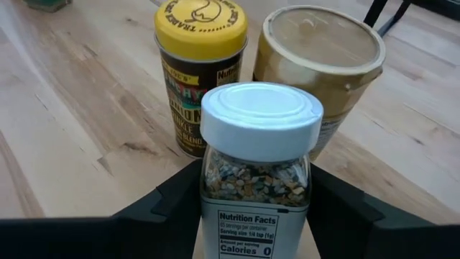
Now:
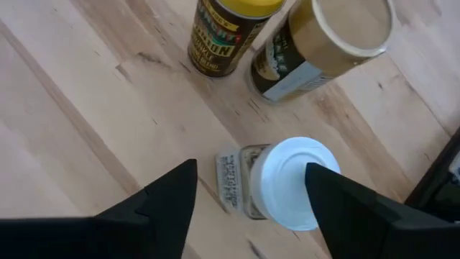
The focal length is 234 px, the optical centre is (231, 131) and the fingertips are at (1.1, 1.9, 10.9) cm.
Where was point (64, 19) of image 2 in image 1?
[58, 123]
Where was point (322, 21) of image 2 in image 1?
[285, 52]
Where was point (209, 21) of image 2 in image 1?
[174, 85]
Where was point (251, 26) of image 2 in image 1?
[212, 74]
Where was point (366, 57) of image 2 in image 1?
[360, 75]
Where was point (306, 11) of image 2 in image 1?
[265, 50]
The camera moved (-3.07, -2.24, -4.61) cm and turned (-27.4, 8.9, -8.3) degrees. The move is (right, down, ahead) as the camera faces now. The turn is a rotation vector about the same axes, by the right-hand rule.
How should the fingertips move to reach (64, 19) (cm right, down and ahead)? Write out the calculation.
Same point in image 1: (58, 123)
Lens distortion: small
With the camera's turn undone = (58, 123) rotated by (27.4, -8.9, 8.3) degrees = (-37, -54)
Disparity in x = -37 − 64 = -101 px
Pixels from centre = -37 − 231 = -268 px
Depth = (focal length × move right − pixels from centre × move ahead) ÷ disparity = (234 × (-3.07) − (-268) × (-4.61)) ÷ (-101) = (-718.38 − 1235.48) ÷ (-101) = -1953.86 ÷ (-101) = 19.3 cm
Right of the camera ≈ -13.9 cm
Down from the camera ≈ -9.4 cm
Offset = (right, down, depth) − fingertips = (-13.9, -9.4, 19.3) − (1.1, 1.9, 10.9) = (-15.0, -11.3, 8.4) cm
Between the fingers? no
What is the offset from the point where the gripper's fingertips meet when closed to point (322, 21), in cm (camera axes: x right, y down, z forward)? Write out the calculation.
Same point in image 1: (285, 52)
Lens distortion: small
With the camera's turn undone = (285, 52) rotated by (27.4, -8.9, 8.3) degrees = (283, -95)
Disparity in y = -95 − 21 = -116 px
Pixels from centre = -95 − 131 = -226 px
Depth = (focal length × move down − pixels from centre × move ahead) ÷ disparity = (234 × (-2.24) − (-226) × (-4.61)) ÷ (-116) = (-524.16 − 1041.86) ÷ (-116) = -1566.02 ÷ (-116) = 13.5 cm
Right of the camera = (x − centre x) × depth ÷ focal length = (322 − 231) × 13.5 ÷ 234 = 5.2 cm
Down from the camera = (y − centre y) × depth ÷ focal length = (21 − 131) × 13.5 ÷ 234 = -6.3 cm
Offset = (right, down, depth) − fingertips = (5.2, -6.3, 13.5) − (1.1, 1.9, 10.9) = (4.1, -8.2, 2.6) cm
Between the fingers? no
